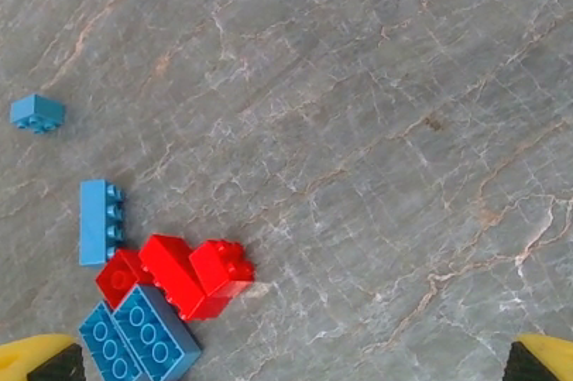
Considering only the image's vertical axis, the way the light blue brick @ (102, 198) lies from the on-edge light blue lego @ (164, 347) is up.
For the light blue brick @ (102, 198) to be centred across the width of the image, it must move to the right.
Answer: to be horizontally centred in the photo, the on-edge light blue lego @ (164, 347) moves right.
